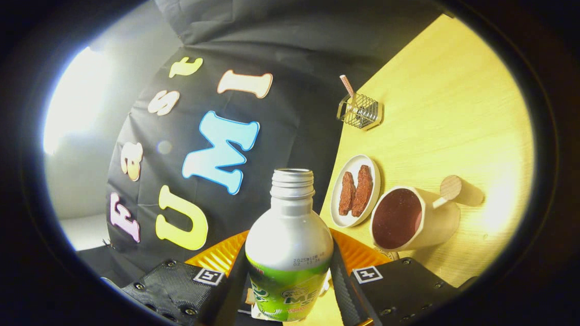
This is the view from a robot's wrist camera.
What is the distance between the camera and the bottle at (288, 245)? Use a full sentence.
The bottle at (288, 245) lies at roughly 3.6 inches from the camera.

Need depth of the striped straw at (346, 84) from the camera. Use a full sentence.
The distance from the camera to the striped straw at (346, 84) is 16.3 inches.

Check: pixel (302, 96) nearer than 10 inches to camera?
no

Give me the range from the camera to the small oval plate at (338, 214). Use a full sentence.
In this image, the depth of the small oval plate at (338, 214) is roughly 15.8 inches.

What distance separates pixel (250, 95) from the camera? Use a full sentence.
Pixel (250, 95) sits 28.1 inches from the camera.

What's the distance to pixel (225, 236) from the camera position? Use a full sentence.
Looking through the camera, pixel (225, 236) is about 23.1 inches away.

